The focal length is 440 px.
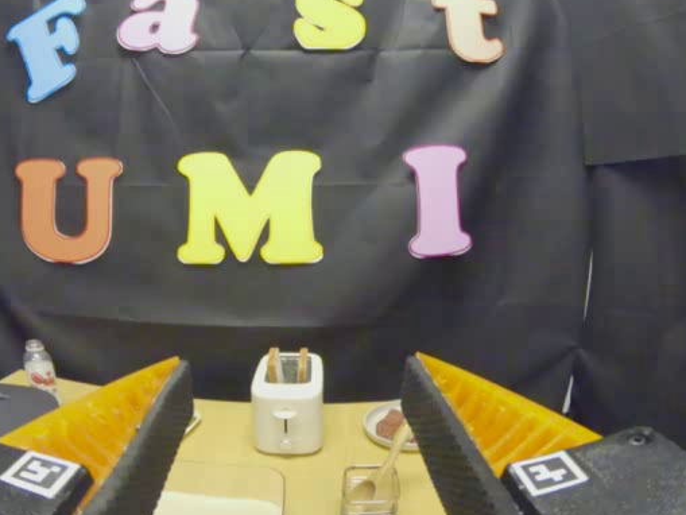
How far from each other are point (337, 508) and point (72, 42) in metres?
1.386

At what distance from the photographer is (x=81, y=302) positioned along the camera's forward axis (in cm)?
98.1

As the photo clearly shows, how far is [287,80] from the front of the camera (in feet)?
3.412

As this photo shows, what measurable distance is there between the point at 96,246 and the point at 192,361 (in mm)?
418

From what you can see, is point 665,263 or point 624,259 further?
point 624,259

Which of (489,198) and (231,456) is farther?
(489,198)

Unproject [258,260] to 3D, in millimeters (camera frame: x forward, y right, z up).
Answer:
(1061, -209, -12)

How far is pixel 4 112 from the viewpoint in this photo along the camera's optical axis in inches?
34.25

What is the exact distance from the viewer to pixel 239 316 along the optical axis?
105.4cm

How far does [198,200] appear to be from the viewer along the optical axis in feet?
3.383

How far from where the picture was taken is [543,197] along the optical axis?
44.04 inches

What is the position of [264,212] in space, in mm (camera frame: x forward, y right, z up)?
(1060, -194, 126)

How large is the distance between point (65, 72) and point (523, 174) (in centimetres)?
132.4

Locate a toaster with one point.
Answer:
[287,405]

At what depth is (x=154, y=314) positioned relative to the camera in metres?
1.018

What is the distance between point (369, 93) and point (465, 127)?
0.281 meters

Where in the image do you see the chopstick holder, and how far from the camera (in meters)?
[368, 500], 0.530 meters

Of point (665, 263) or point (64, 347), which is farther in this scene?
point (64, 347)

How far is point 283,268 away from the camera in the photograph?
106.9cm
